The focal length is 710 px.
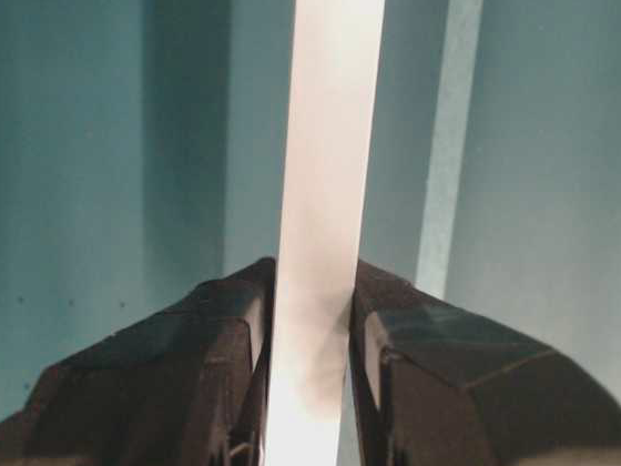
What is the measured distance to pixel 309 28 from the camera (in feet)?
0.395

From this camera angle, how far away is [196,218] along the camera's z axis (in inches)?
10.44

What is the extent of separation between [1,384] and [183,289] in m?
0.088

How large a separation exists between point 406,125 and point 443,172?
2.2 cm

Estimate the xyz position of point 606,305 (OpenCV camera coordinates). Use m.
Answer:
(0.113, 0.028, 0.268)

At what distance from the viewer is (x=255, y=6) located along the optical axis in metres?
0.243

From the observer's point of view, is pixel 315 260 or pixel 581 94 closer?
pixel 315 260

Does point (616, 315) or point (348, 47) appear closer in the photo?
point (348, 47)

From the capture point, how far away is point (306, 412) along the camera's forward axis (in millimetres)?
139

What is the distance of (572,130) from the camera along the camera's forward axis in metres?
0.250

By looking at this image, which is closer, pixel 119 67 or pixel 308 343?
pixel 308 343

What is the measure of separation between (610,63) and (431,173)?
71mm

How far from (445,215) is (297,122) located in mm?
144

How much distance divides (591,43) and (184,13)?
0.459ft

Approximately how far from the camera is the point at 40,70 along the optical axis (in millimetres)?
250

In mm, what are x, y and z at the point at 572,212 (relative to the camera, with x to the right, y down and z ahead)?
(96, -8, 258)

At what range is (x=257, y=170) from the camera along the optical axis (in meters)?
0.260

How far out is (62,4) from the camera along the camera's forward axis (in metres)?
0.243

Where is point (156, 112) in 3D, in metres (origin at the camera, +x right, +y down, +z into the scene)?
(-0.055, -0.043, 0.254)

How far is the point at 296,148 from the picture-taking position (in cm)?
12.6

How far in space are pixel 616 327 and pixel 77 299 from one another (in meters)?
0.209
